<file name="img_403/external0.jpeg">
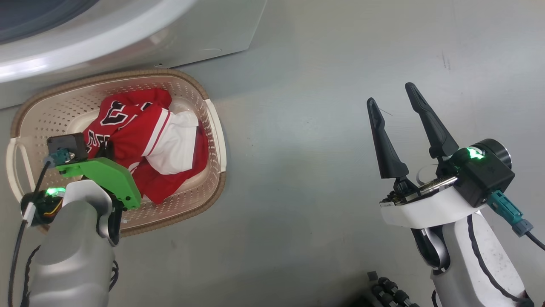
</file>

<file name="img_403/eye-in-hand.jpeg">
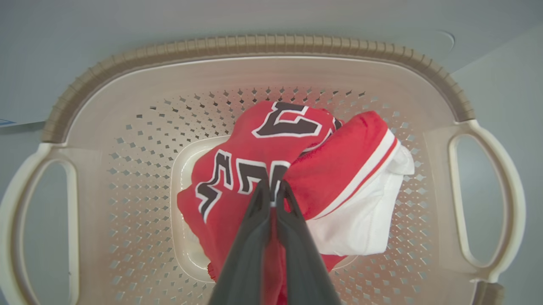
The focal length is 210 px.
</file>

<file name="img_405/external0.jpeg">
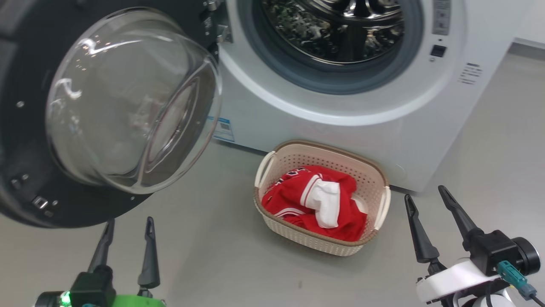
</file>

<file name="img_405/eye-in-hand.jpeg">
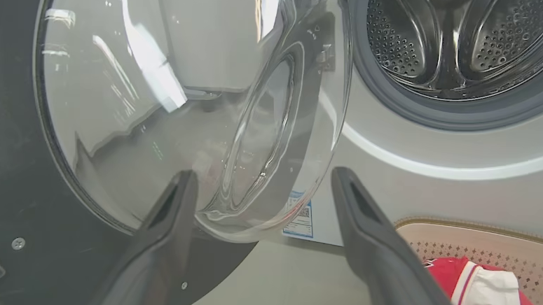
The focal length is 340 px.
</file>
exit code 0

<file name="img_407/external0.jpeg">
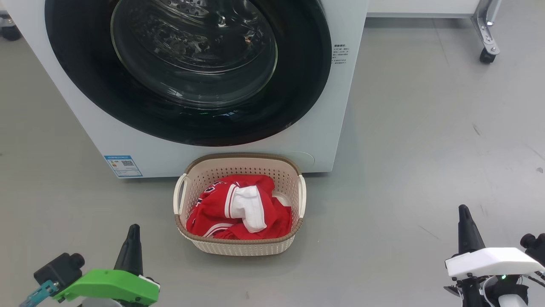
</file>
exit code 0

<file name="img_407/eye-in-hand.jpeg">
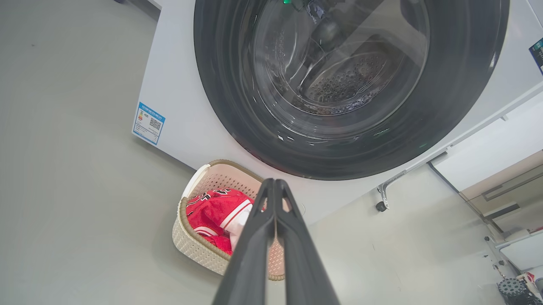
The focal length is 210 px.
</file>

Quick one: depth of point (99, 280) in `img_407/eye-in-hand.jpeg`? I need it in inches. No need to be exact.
Roughly 14 inches.

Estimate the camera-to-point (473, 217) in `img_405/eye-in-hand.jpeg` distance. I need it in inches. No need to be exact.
Depth: 23 inches.

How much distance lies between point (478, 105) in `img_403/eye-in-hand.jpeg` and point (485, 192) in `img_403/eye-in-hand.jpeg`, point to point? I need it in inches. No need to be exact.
They're about 6 inches apart.

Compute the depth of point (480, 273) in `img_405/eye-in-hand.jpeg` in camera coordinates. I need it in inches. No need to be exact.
Point (480, 273) in `img_405/eye-in-hand.jpeg` sits about 19 inches away.

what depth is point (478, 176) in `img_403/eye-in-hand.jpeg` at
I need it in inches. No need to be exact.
Roughly 13 inches from the viewpoint.

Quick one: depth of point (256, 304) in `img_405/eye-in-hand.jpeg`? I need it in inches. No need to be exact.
Close to 22 inches.

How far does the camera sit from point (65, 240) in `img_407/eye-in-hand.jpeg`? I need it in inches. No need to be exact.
I'd say 13 inches.

